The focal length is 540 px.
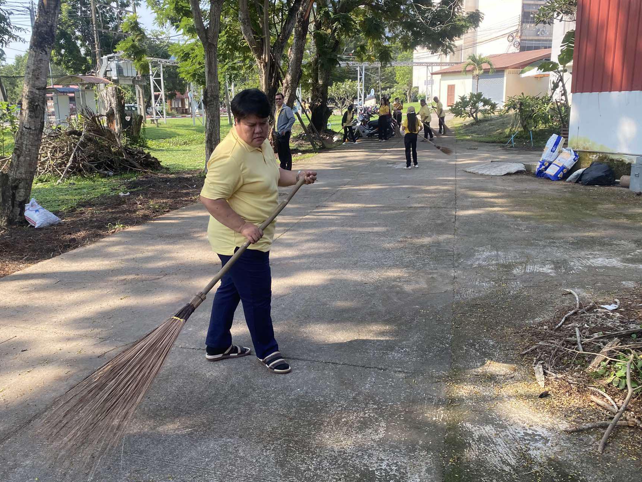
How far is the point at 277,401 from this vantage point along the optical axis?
3.06 metres

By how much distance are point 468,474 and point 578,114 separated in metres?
9.68

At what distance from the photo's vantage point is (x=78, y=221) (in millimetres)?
7372

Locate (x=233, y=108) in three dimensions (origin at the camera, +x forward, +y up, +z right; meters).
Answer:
(3.05, 0.74, -0.49)

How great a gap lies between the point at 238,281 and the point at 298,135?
17.7 metres

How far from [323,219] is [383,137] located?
1376cm

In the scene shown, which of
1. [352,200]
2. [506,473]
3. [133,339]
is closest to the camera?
[506,473]

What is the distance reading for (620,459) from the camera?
255 cm

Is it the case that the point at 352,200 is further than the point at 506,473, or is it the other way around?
the point at 352,200

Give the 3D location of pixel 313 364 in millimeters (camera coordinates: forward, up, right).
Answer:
(3490, -788, -47)

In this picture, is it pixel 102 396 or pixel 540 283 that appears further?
pixel 540 283

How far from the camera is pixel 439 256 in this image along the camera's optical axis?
5701 millimetres

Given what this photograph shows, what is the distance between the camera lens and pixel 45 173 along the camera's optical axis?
36.8 feet

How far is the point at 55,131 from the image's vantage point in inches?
473

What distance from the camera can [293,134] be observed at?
2212cm

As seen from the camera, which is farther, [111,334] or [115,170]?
[115,170]

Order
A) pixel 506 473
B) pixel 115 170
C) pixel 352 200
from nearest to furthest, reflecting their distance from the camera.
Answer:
pixel 506 473
pixel 352 200
pixel 115 170

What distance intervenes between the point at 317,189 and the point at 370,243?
12.2ft

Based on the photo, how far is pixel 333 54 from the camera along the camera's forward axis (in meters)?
18.3

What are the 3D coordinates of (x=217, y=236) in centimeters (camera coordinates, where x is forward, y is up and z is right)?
(325, 3, -62)

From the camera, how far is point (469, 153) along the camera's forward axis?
1526cm

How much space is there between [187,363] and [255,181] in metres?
1.30

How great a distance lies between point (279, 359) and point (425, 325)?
47.6 inches
